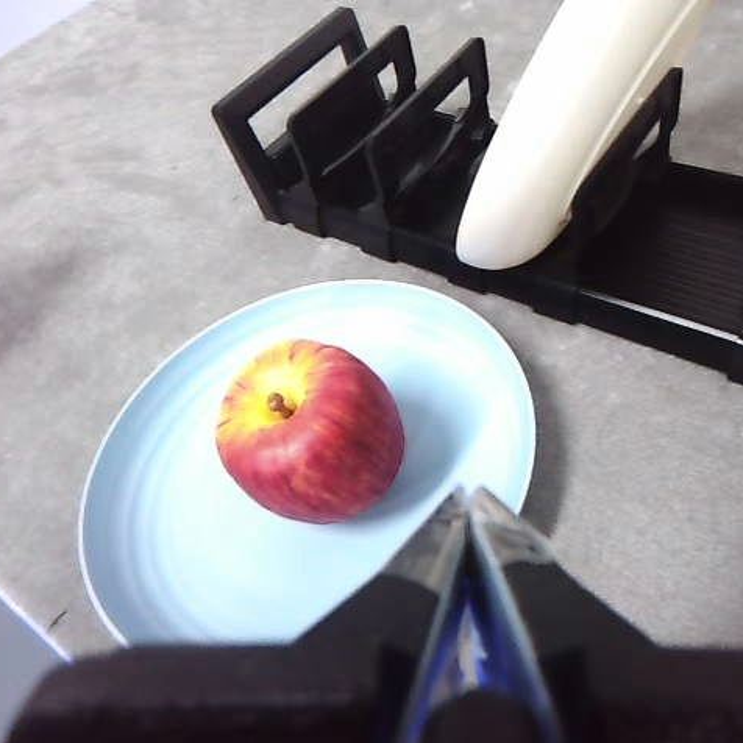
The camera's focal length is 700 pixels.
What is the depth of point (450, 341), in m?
0.34
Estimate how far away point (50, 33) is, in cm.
68.8
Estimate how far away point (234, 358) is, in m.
0.36
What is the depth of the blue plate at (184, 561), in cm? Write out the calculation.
True span ≈ 19.6 cm
Edge pixels: (84, 577), (501, 340)
Apparent span = √((501 - 84)² + (577 - 340)²) = 480 px
Distance = focal length · true span / apparent span = 700 · 19.6 / 480 = 28.6 cm
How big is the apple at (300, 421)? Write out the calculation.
True span ≈ 7.4 cm
Edge pixels: (245, 367), (377, 498)
Apparent span = √((377 - 245)² + (498 - 367)²) = 186 px
